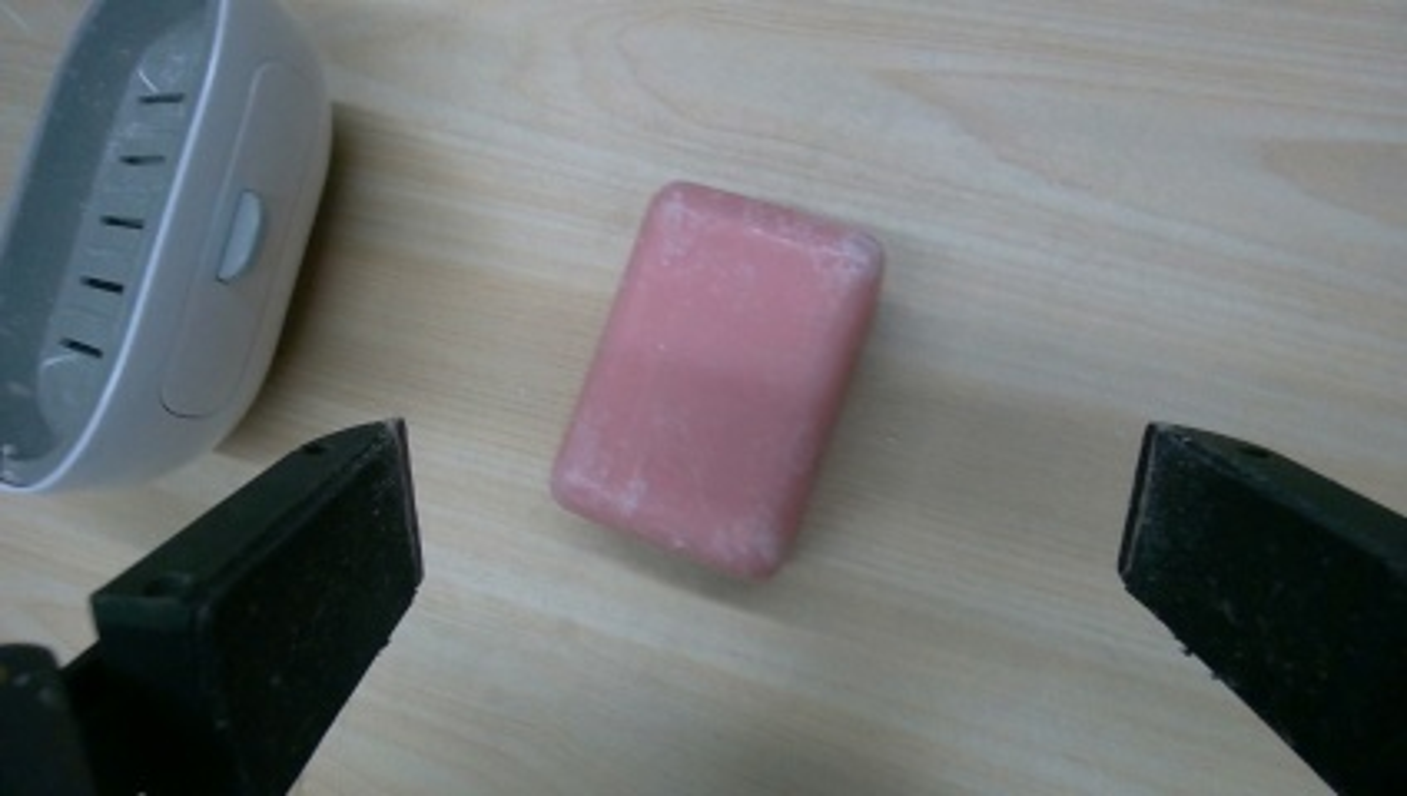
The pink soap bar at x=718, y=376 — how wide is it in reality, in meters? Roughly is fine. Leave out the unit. 0.05
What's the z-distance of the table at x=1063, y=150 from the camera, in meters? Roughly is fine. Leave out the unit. 0.17
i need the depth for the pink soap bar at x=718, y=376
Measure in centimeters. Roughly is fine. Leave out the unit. 15
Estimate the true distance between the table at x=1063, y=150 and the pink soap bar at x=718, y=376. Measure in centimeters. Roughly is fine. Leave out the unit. 10
